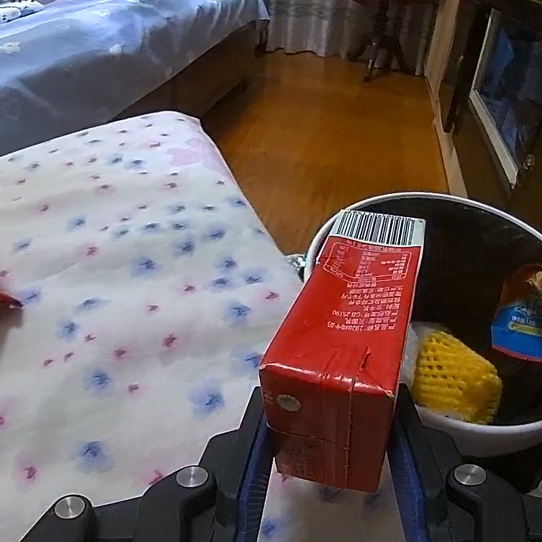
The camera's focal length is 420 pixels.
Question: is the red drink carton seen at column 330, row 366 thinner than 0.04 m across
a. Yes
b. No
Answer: a

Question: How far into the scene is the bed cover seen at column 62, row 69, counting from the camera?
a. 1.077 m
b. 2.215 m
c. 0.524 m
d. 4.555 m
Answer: c

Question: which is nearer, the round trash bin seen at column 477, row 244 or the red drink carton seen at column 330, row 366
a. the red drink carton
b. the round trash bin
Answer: a

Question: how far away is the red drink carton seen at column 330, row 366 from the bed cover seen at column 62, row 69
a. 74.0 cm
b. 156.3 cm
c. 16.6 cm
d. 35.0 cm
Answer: a

